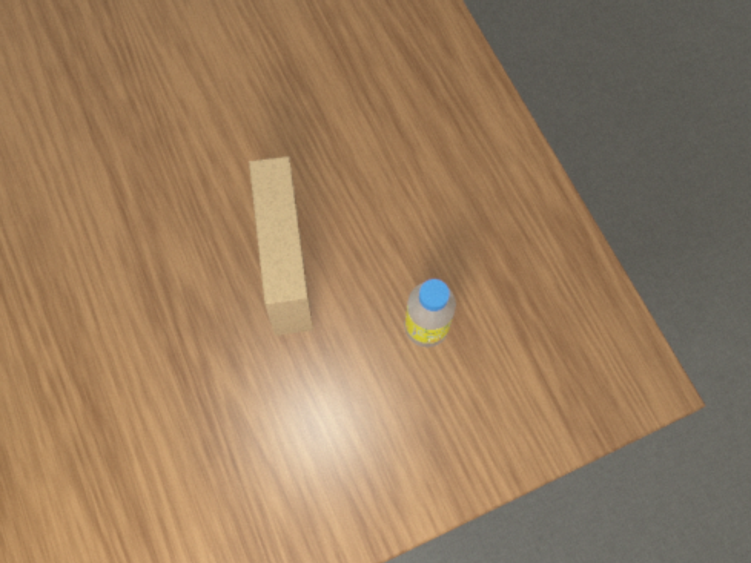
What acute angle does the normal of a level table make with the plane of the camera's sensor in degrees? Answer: 68 degrees
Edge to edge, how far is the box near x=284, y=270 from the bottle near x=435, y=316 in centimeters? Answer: 10 cm
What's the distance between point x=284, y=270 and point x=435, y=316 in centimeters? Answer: 16 cm
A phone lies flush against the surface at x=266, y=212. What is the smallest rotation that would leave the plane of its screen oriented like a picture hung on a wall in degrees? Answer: 90 degrees
